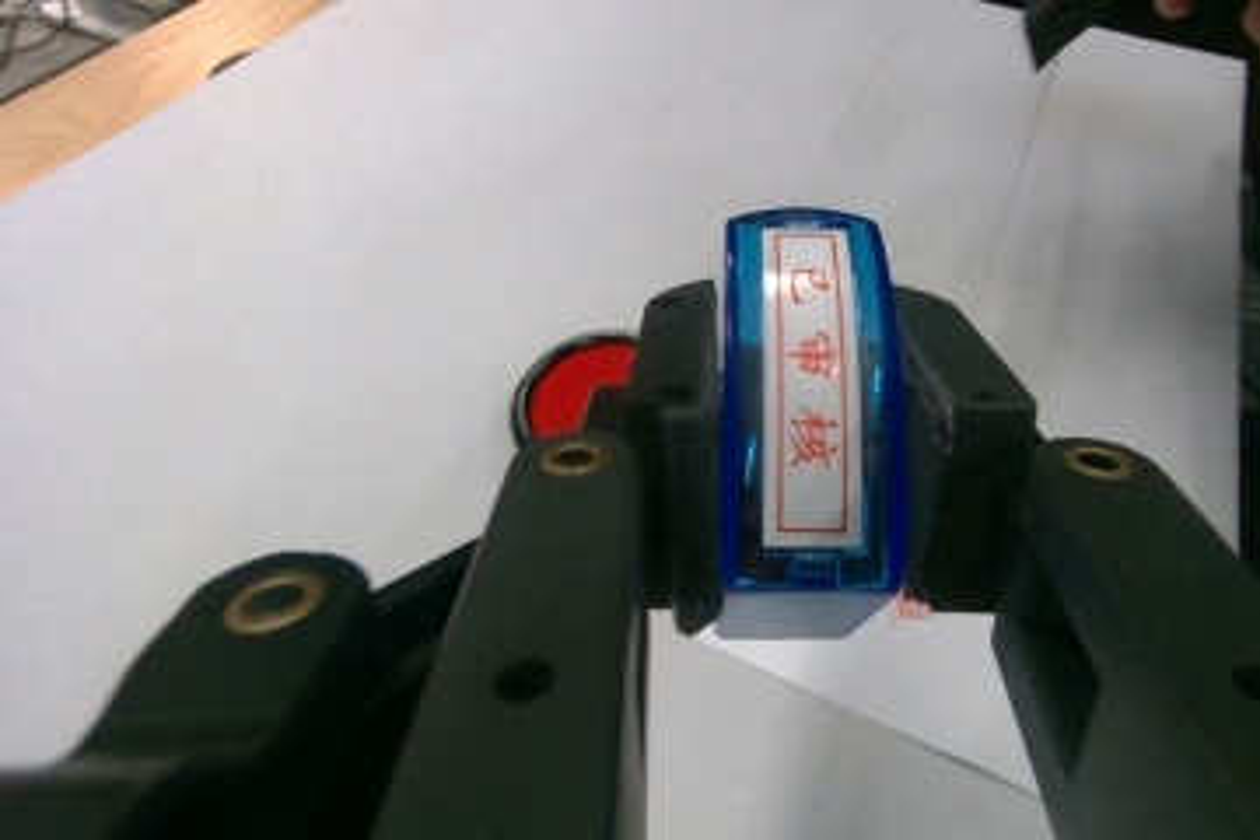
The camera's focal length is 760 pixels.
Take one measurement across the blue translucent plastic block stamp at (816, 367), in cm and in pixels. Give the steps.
Physical size ≈ 6.0 cm
Edge pixels: (813, 636), (818, 213)
Size in pixels = √((818 − 813)² + (636 − 213)²) = 423 px
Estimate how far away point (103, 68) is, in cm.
42.4
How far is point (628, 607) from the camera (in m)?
0.06
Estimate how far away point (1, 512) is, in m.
0.24
